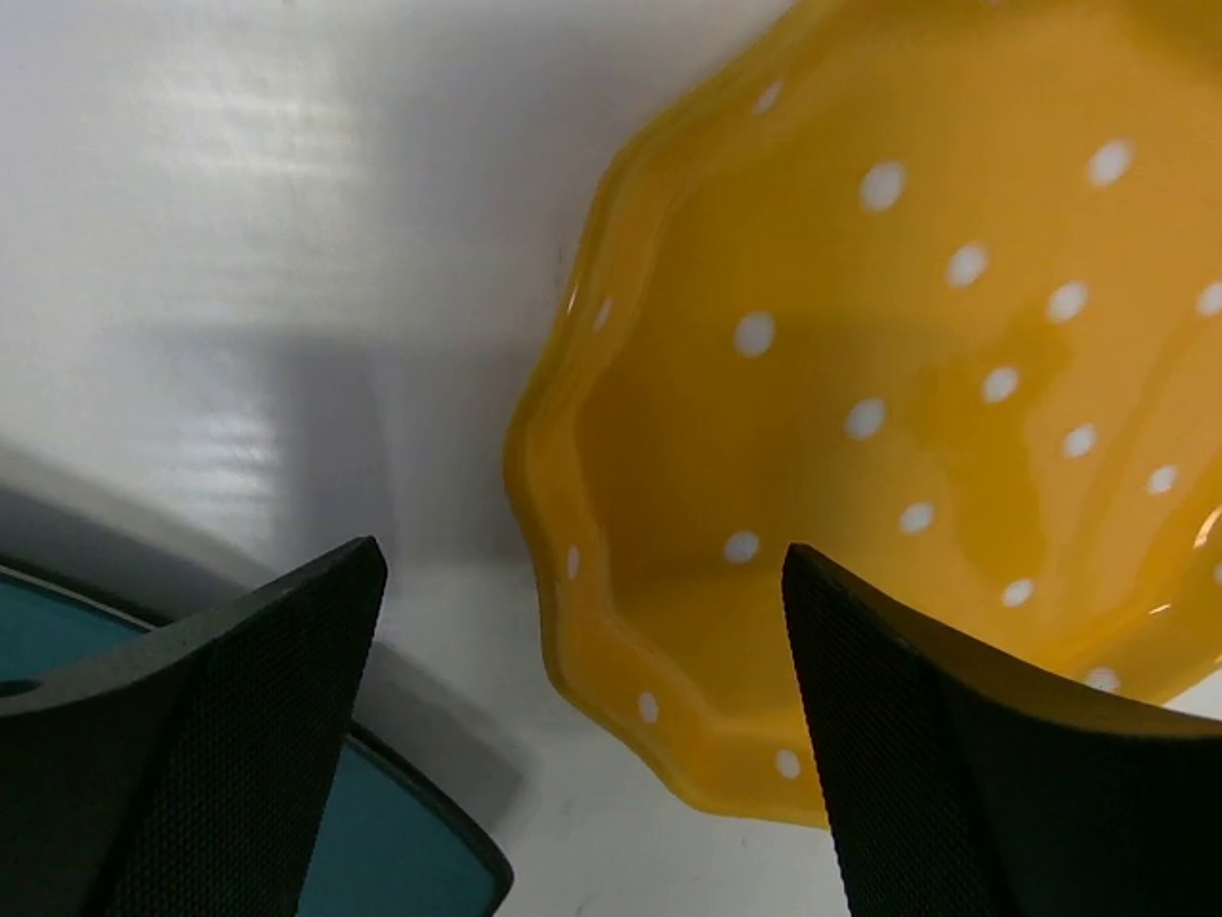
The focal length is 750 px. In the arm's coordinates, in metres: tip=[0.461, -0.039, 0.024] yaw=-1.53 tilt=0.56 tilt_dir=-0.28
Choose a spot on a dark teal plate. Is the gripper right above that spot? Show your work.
Dark teal plate: pixel (401, 851)
Spot straight below the gripper: (578, 552)
Error right in the image ≈ -0.040 m
Error up in the image ≈ -0.068 m
Image right, in the arm's axes = (cos(yaw), sin(yaw)) = (cos(-1.53), sin(-1.53)) = (0.041, -0.999)
Image up, in the arm's axes = (-sin(yaw), cos(yaw)) = (0.999, 0.041)
Move = error right · image right + error up · image up = -0.040 · (0.041, -0.999) + (-0.068) · (0.999, 0.041) = (-0.070, 0.037) m
Goal = tip + move = (0.461, -0.039) + (-0.070, 0.037) = (0.391, -0.002) m
Length of the move = √((-0.070)² + 0.037²) = 0.079 m
Lined up (within 0.02 m)? 0.079 ≥ 0.02, so no
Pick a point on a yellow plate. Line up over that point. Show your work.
Yellow plate: pixel (888, 319)
Spot straight below the gripper: (578, 552)
Error right in the image ≈ 0.061 m
Error up in the image ≈ 0.045 m
Image right, in the arm's axes = (cos(yaw), sin(yaw)) = (cos(-1.53), sin(-1.53)) = (0.041, -0.999)
Image up, in the arm's axes = (-sin(yaw), cos(yaw)) = (0.999, 0.041)
Move = error right · image right + error up · image up = 0.061 · (0.041, -0.999) + 0.045 · (0.999, 0.041) = (0.047, -0.059) m
Goal = tip + move = (0.461, -0.039) + (0.047, -0.059) = (0.508, -0.098) m
Length of the move = √(0.047² + (-0.059)²) = 0.075 m
Lined up before moving (within 0.02 m)? 0.075 ≥ 0.02, so no
